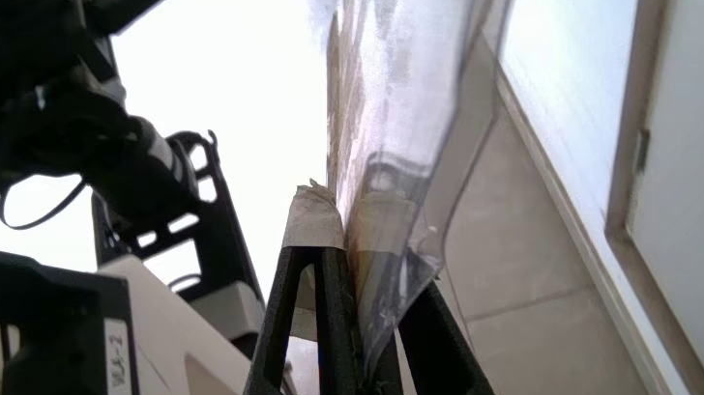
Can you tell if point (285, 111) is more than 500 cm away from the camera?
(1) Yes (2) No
(2) No
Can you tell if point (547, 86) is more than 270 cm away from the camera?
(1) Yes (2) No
(2) No
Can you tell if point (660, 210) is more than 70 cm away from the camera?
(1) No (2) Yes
(2) Yes
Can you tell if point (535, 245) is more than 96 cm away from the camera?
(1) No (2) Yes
(2) Yes
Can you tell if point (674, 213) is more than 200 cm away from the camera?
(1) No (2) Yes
(1) No
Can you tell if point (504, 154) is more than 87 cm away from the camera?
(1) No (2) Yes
(2) Yes
